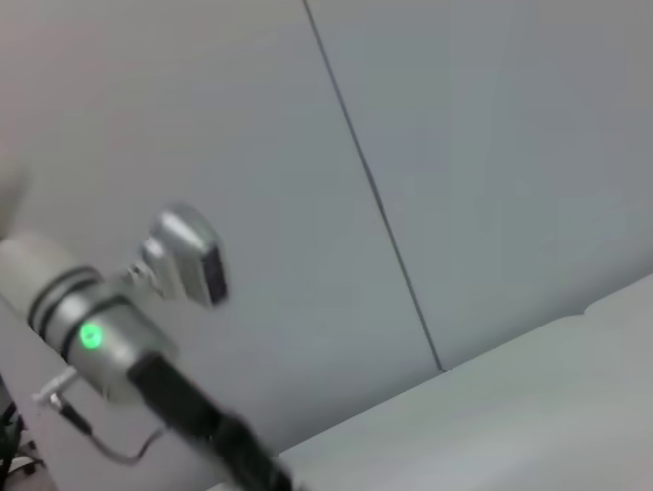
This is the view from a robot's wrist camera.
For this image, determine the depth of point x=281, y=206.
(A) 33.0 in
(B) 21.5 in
(A)
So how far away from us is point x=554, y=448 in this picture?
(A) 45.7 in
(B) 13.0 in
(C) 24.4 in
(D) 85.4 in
(C)
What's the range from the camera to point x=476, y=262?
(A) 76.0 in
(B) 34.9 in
(B)
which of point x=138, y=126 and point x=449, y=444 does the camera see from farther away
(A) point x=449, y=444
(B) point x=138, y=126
(B)
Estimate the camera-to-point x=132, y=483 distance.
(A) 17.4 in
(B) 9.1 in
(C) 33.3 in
(C)
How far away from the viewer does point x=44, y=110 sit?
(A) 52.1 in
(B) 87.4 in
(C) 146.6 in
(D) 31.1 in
(D)
